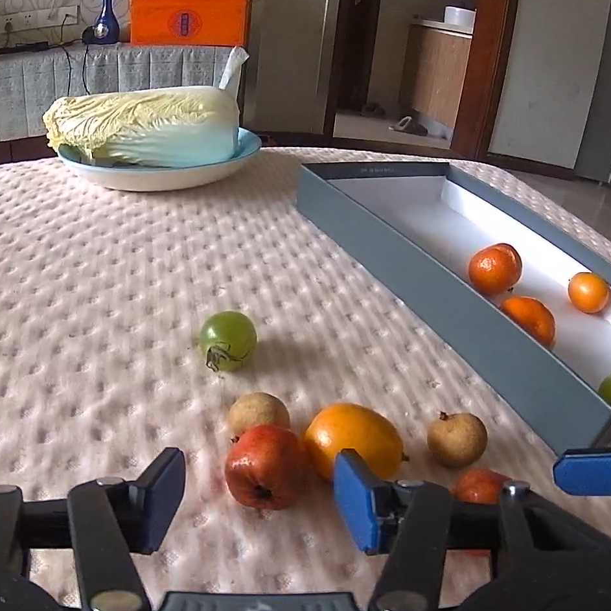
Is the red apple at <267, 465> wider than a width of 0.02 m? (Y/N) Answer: Y
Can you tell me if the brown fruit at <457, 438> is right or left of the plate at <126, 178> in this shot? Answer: right
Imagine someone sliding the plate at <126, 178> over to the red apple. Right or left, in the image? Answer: right
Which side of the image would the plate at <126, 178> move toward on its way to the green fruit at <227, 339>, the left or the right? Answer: right
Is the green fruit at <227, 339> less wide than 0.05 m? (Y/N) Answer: Y
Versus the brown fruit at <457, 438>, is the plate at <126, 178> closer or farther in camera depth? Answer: farther
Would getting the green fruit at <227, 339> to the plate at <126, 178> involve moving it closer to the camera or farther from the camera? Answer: farther
